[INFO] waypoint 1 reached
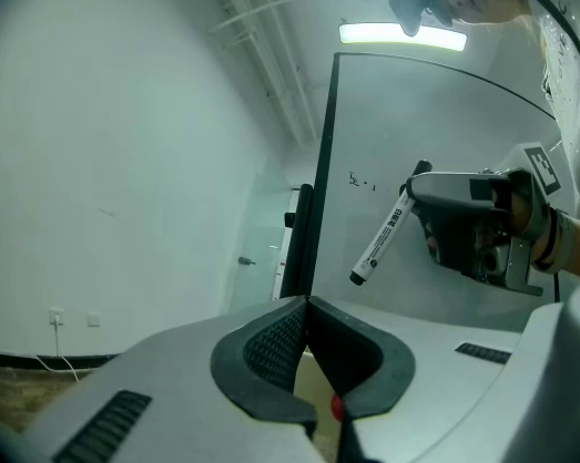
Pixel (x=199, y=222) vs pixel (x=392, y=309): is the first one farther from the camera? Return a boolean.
True
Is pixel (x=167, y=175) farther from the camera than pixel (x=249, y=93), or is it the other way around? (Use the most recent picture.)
pixel (x=249, y=93)
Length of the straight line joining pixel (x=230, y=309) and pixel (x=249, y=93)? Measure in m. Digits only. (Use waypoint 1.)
2.70
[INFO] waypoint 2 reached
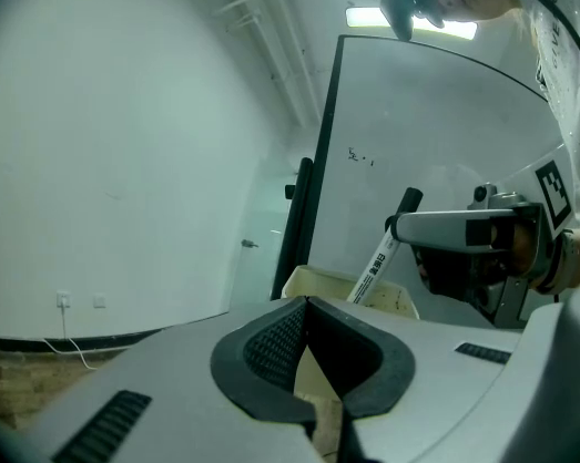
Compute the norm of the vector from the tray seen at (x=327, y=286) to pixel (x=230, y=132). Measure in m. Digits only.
1.91
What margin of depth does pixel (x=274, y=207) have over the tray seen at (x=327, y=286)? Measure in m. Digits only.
2.27
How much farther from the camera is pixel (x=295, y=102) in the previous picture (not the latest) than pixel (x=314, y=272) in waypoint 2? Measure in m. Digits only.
1.99
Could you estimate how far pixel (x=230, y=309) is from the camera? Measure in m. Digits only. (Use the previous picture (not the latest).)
1.91
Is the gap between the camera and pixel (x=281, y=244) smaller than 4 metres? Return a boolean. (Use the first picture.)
True
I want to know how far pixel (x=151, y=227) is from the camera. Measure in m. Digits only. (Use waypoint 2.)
1.12
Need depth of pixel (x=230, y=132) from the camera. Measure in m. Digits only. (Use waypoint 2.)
1.57
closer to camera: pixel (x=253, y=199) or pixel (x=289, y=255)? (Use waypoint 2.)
pixel (x=289, y=255)
